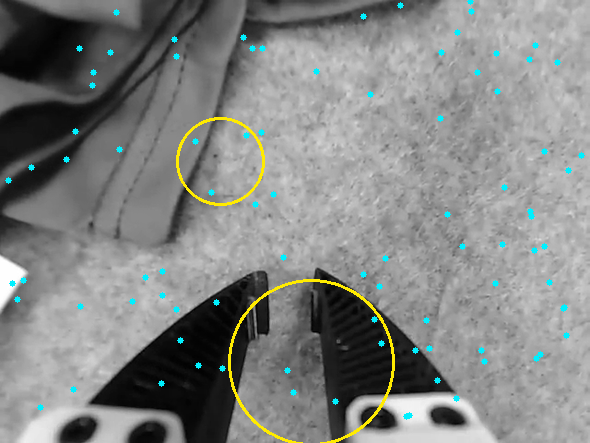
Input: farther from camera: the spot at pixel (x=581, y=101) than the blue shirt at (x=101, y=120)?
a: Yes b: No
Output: a
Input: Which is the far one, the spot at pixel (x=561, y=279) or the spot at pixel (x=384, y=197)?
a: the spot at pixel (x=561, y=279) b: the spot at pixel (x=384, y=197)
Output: a
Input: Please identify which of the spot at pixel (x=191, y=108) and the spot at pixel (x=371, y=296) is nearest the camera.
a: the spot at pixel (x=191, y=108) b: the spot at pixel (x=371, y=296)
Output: a
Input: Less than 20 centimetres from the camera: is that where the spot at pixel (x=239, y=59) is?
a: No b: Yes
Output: b
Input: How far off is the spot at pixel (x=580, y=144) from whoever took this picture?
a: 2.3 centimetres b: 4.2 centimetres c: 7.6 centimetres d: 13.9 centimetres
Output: d
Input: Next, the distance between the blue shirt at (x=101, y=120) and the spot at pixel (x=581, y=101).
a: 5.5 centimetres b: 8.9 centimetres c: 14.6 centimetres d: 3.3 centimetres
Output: c
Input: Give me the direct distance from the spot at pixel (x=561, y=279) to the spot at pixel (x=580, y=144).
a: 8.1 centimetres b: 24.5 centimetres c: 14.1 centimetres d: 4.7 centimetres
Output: d
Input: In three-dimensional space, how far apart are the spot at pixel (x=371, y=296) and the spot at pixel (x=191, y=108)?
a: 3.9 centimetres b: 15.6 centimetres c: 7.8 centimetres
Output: c
